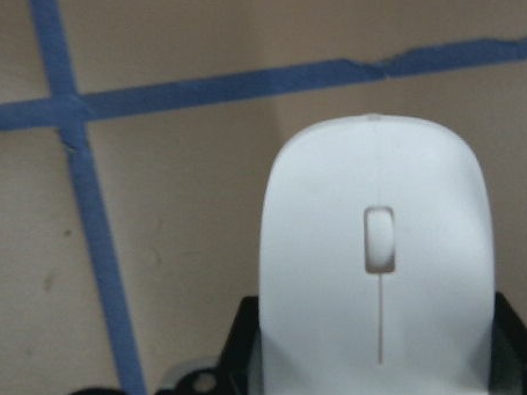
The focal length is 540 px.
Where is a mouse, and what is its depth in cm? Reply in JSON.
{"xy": [377, 240], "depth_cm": 13.6}
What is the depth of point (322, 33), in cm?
20.6
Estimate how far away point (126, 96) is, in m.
0.205
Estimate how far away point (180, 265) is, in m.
0.217
